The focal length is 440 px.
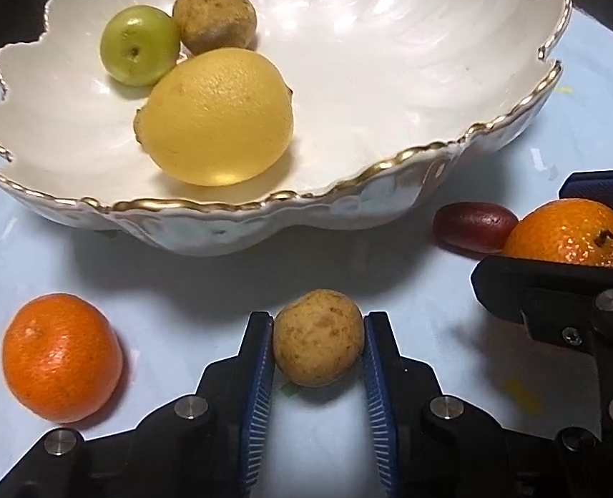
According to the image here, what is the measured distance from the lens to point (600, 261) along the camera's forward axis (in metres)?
0.10

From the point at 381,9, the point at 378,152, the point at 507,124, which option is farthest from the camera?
the point at 381,9

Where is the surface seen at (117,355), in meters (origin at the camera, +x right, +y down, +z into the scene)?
(-0.066, 0.038, 0.140)

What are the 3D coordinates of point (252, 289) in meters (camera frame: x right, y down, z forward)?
(-0.020, 0.015, 0.164)

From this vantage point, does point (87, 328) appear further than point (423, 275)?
No

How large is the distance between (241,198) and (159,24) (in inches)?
4.87

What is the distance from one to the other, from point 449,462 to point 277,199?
2.88 inches

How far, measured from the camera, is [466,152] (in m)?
0.12

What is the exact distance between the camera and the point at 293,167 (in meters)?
0.19

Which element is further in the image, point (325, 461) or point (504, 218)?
point (504, 218)

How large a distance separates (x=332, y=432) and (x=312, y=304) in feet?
0.15

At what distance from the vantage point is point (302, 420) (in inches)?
5.27

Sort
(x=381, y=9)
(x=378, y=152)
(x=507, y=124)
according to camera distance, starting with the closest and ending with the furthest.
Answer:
(x=507, y=124) < (x=378, y=152) < (x=381, y=9)

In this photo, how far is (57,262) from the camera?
18.2cm

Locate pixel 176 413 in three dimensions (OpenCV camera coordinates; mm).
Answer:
(-26, 33, 80)

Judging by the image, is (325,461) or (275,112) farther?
(275,112)

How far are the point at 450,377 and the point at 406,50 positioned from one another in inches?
7.22

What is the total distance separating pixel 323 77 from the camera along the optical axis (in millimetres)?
226

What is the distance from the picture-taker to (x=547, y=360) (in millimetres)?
131

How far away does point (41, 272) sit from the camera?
179mm

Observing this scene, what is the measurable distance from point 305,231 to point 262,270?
0.02 meters

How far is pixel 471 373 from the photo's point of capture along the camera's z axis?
134 millimetres

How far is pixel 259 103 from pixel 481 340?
0.375ft
